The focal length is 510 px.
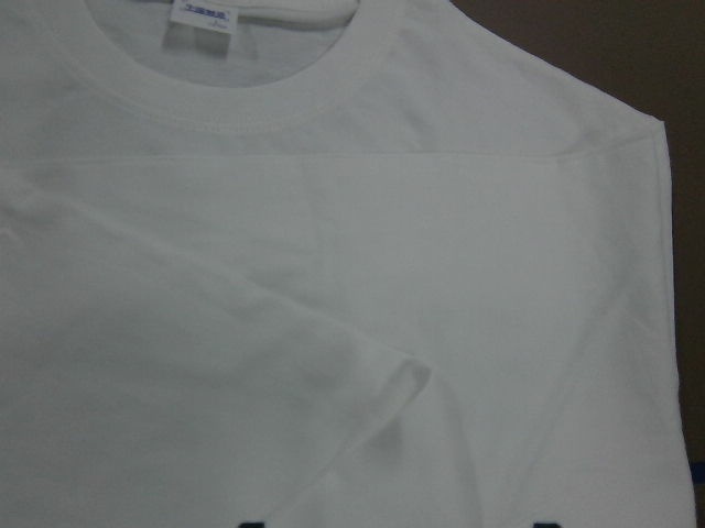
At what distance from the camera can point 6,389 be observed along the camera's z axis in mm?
187

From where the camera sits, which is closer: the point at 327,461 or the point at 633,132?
the point at 327,461

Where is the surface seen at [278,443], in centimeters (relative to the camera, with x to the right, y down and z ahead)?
(-3.1, 7.4, 20.6)

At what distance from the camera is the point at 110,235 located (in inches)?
8.41

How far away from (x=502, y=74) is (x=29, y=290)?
0.265 meters

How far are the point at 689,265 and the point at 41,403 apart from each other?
1.083 feet

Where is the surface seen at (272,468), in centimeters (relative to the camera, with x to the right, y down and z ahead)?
(-3.2, 8.2, 20.2)

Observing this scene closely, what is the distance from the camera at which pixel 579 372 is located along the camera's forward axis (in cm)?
25.3

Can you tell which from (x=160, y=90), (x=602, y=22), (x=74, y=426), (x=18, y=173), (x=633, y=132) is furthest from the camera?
(x=602, y=22)

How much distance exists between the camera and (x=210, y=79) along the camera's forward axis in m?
0.249

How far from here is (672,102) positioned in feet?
1.081

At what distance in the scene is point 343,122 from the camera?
10.26 inches

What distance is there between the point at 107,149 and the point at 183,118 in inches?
1.44

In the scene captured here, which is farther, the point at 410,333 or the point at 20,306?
the point at 410,333

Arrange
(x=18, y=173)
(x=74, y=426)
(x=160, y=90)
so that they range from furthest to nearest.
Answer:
(x=160, y=90)
(x=18, y=173)
(x=74, y=426)

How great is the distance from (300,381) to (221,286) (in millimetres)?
53

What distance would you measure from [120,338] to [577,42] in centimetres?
31.4

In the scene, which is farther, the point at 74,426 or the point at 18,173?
the point at 18,173

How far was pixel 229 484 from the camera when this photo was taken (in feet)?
0.645

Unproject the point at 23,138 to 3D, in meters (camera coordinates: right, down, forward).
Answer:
(-0.141, -0.053, 0.217)

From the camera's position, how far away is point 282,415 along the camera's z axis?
0.210 meters

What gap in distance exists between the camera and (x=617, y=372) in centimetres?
25.9

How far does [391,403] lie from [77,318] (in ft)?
0.439
